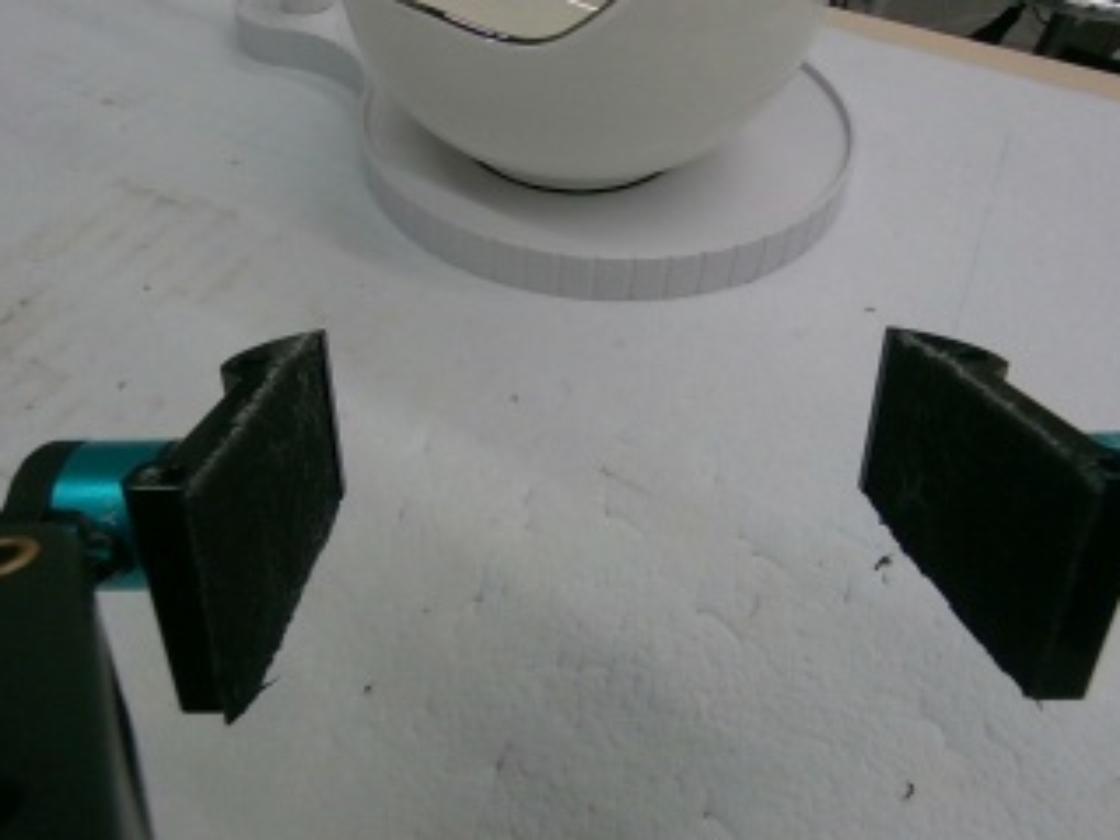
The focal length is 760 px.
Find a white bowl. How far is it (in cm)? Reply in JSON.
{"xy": [582, 92], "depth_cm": 18.0}
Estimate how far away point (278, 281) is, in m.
0.218
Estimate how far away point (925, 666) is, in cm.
14.8
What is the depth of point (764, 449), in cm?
18.2
